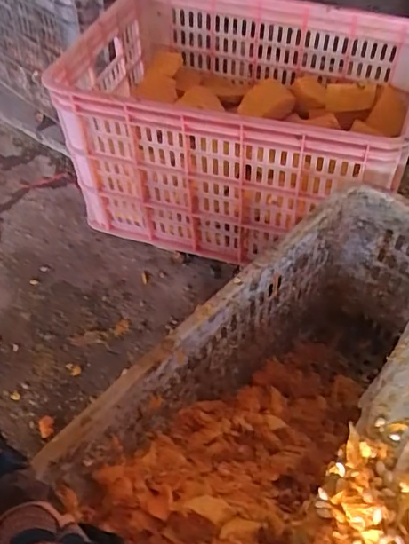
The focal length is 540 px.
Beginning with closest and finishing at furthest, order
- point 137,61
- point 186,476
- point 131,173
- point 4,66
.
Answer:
1. point 186,476
2. point 131,173
3. point 137,61
4. point 4,66

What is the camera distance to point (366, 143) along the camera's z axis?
646mm

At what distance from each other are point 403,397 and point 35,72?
990mm

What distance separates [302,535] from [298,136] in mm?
465

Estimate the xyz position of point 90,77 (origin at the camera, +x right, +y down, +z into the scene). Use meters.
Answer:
(-0.178, -0.303, 0.863)

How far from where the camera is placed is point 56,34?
3.251 feet

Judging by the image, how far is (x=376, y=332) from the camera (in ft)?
2.691

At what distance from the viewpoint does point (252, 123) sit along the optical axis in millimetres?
684

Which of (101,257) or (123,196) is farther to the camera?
(101,257)

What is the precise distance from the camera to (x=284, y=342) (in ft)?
2.581

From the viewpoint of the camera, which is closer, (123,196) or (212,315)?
(212,315)

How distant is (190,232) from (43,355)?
31.5 cm

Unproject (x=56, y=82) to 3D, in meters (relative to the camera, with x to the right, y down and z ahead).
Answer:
(-0.201, -0.258, 0.755)

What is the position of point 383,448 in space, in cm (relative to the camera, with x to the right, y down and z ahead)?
(14.7, 14.5, 43.6)

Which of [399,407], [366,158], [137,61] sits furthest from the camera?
[137,61]

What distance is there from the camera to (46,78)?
750mm

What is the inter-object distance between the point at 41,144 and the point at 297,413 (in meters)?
0.825

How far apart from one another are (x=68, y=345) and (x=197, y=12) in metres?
0.611

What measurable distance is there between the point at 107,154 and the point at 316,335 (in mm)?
428

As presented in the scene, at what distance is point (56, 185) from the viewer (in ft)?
3.699

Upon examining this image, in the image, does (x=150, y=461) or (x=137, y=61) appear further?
(x=137, y=61)

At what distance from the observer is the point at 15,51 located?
1142mm

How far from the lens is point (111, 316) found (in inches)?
36.48
